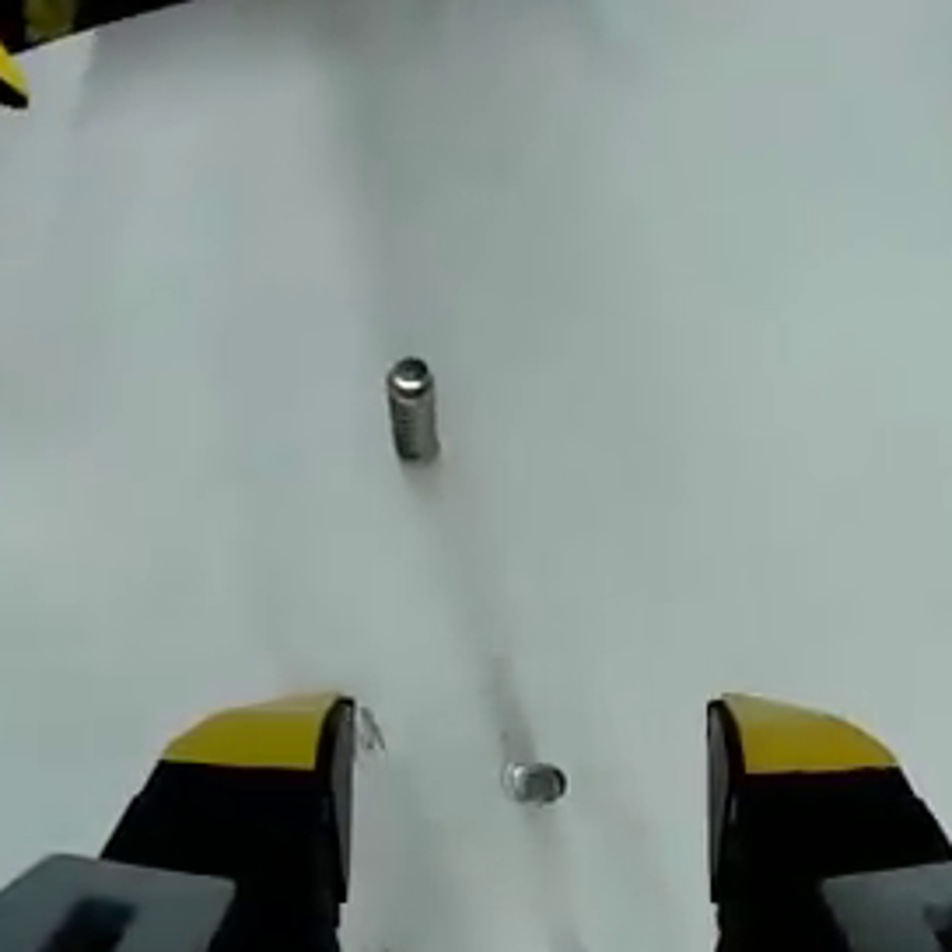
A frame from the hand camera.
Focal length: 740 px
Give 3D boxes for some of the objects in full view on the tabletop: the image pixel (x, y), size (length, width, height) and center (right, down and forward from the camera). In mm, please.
- small metal cylinder: [407, 383]; [17, 12, 57]; [-22, -20, 261] mm

